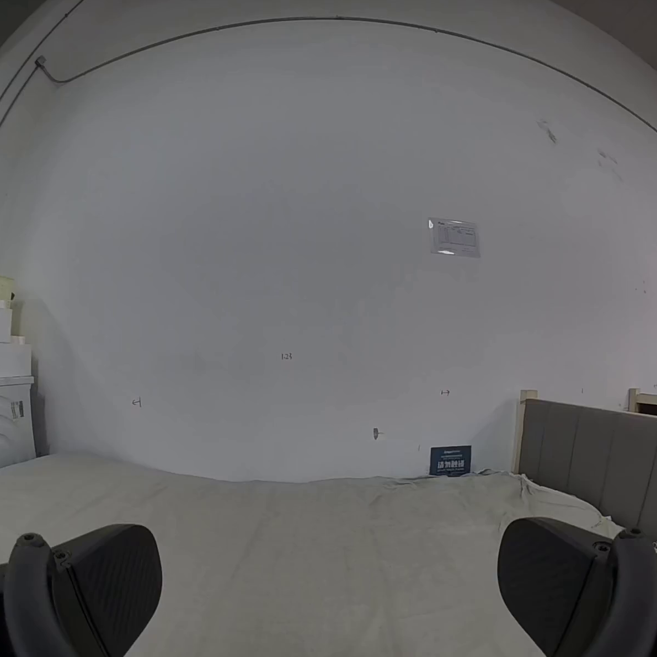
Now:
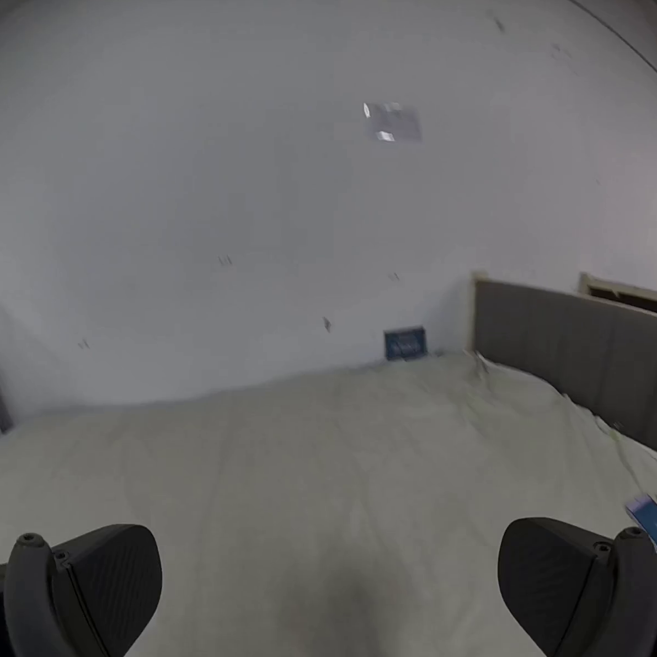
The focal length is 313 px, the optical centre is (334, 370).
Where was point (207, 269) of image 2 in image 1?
[268, 361]
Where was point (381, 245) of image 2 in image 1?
[436, 360]
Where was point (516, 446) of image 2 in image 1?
hidden
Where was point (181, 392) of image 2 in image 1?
[220, 472]
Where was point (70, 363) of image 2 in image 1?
[120, 415]
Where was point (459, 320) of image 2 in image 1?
[506, 440]
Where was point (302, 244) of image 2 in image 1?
[361, 352]
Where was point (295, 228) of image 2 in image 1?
[356, 335]
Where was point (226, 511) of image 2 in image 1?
[243, 593]
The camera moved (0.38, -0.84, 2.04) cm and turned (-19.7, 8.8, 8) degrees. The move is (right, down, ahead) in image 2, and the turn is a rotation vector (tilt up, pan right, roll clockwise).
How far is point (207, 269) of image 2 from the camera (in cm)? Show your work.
Match in image 1: (268, 361)
Lens distortion: too large to triangulate
Depth ≈ 101.5 cm
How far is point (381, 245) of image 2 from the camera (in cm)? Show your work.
Match in image 1: (436, 360)
Lens distortion: too large to triangulate
Depth ≈ 111.1 cm
